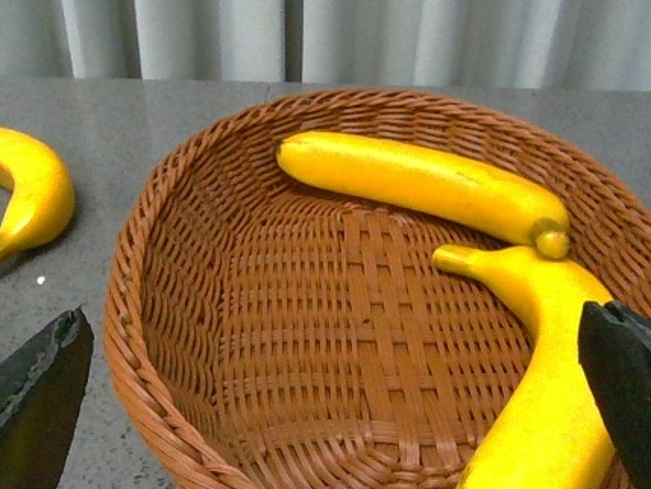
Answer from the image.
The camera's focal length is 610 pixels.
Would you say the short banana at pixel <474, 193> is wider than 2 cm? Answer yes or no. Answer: Yes
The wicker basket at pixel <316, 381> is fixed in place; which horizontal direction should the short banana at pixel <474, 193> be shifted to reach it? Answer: left
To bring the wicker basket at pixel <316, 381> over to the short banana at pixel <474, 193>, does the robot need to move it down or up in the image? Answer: up
